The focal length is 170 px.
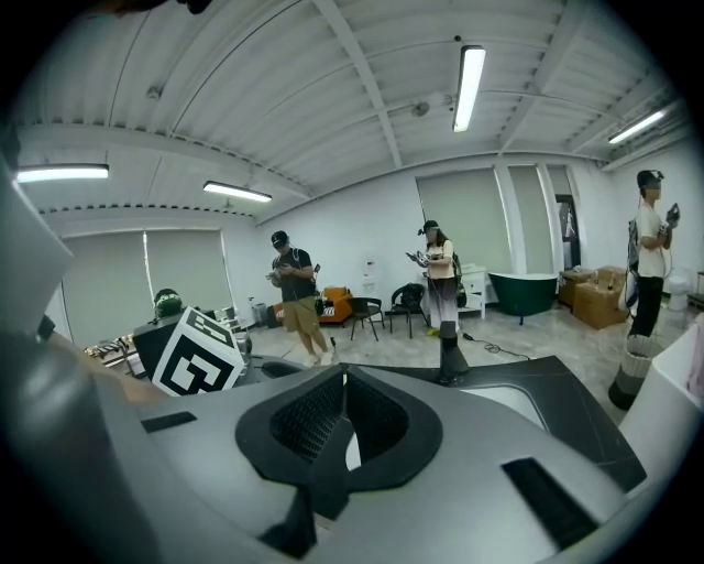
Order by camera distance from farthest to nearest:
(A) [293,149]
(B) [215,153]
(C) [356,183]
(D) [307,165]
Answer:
1. (C) [356,183]
2. (D) [307,165]
3. (A) [293,149]
4. (B) [215,153]

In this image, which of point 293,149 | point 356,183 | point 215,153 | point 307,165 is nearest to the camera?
point 215,153

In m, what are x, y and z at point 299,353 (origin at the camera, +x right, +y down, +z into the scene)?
(-0.752, 1.044, 2.340)

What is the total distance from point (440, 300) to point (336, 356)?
1.505 metres

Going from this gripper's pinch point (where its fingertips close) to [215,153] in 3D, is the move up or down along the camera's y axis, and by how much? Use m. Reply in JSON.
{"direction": "up", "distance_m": 1.662}

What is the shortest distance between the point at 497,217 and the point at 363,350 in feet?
10.758

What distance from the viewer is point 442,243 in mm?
1768

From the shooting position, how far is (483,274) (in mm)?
2107

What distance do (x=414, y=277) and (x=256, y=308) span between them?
141.23 inches

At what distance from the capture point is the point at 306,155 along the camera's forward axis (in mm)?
2127

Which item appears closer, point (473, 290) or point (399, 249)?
point (473, 290)

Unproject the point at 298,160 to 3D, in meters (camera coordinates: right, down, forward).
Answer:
(-0.797, -1.915, 2.189)

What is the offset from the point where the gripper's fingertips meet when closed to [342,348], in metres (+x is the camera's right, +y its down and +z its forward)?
(-0.096, 0.868, 2.155)

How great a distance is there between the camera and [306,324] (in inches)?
70.56

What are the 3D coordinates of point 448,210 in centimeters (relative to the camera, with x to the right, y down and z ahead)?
(178.7, -131.7, 263.6)

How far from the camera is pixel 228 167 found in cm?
162.4

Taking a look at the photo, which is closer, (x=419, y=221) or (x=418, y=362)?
(x=418, y=362)

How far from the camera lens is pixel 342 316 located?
121.19 inches

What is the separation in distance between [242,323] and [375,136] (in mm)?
4608

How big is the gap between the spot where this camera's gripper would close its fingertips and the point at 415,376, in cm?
50.4

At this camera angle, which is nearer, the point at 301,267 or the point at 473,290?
the point at 301,267

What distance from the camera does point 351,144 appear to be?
6.701 feet

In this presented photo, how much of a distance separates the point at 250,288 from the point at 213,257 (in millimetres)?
1164

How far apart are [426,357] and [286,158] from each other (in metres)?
3.278

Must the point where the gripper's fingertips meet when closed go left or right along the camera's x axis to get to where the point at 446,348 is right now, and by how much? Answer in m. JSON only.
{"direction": "right", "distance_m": 0.269}

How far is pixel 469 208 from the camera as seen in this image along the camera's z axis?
249.7cm

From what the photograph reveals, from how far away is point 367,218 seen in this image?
3.056 m
